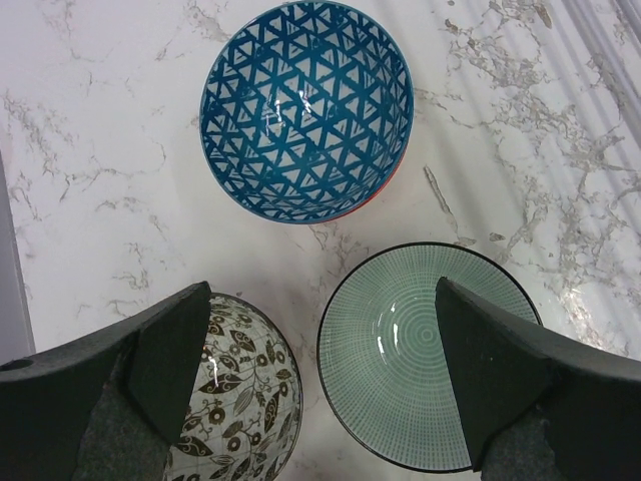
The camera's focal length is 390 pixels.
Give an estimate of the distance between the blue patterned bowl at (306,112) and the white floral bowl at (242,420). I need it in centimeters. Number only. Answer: 20.7
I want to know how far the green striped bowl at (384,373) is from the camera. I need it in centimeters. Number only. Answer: 23.5
